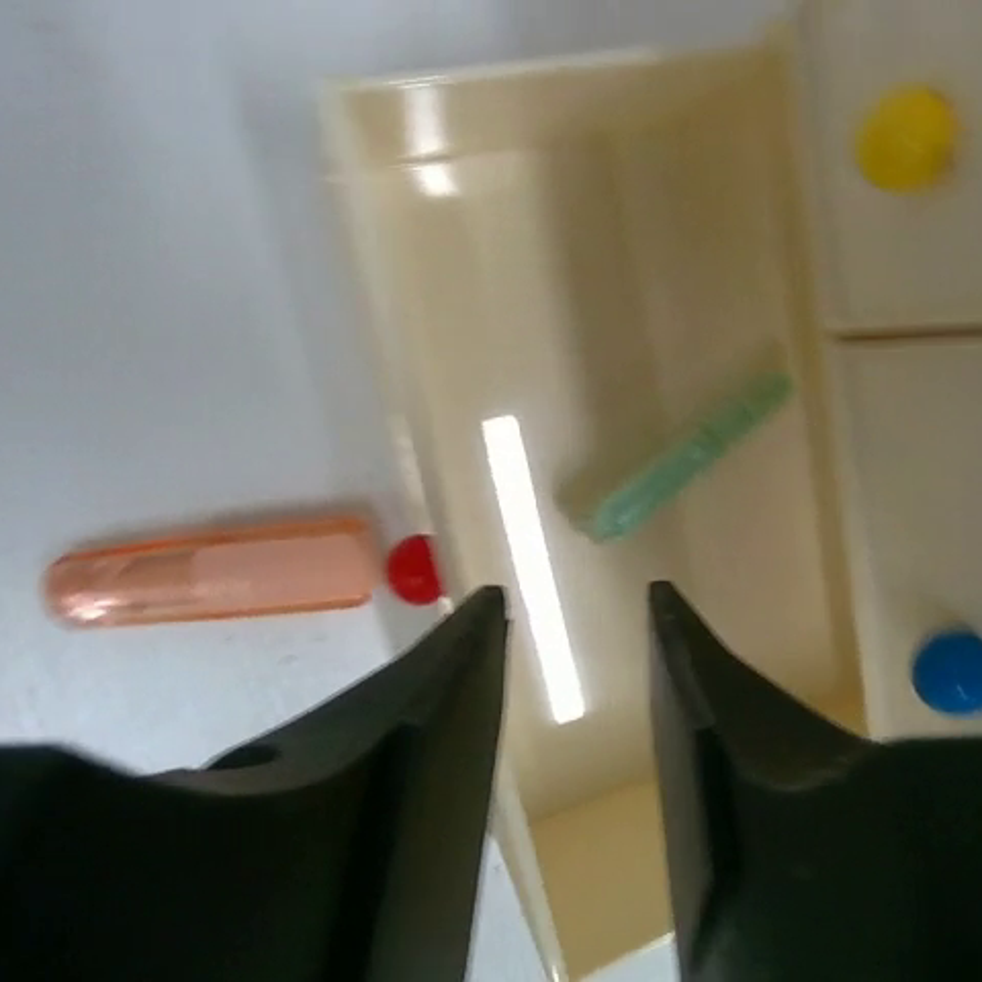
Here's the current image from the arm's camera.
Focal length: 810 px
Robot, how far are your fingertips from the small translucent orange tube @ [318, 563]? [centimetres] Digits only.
11.2
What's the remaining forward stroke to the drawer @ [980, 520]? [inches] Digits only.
0.8
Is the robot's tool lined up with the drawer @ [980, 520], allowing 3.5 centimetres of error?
No.
